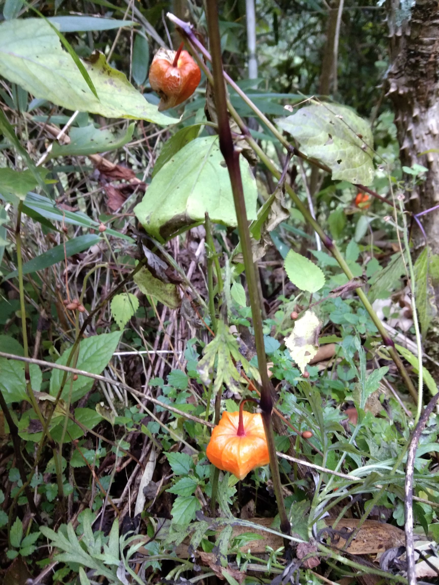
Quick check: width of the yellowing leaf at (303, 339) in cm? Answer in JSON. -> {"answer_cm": 2.4}
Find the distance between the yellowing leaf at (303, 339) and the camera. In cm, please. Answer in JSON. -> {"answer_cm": 34.5}
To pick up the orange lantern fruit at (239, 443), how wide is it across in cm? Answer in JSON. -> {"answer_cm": 4.6}
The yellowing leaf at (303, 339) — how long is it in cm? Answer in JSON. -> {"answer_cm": 4.7}
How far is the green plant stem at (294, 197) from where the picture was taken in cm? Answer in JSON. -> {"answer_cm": 37.4}
